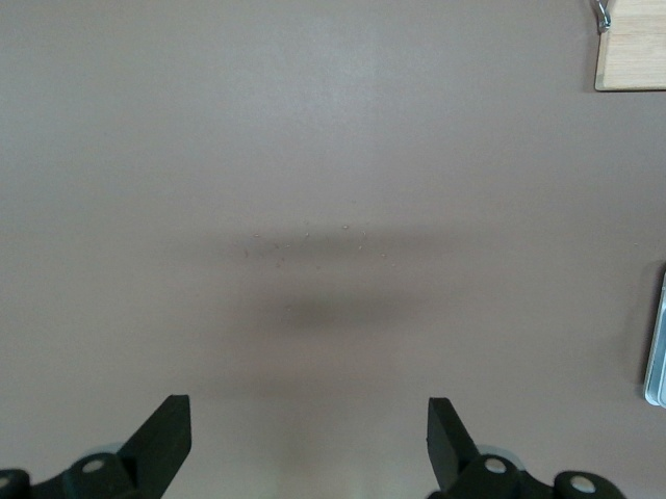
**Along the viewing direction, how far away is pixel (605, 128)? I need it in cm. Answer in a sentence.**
In this image, the depth of pixel (605, 128) is roughly 46.5 centimetres.

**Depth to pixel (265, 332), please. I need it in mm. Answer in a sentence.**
From the lens, pixel (265, 332) is about 537 millimetres away.

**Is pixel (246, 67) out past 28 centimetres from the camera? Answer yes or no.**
Yes

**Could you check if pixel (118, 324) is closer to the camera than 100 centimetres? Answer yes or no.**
Yes

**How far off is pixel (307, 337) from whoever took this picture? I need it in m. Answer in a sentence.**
The camera sees pixel (307, 337) at a depth of 0.539 metres.

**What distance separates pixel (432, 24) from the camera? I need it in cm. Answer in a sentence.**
The estimated depth of pixel (432, 24) from the camera is 43.4 centimetres.

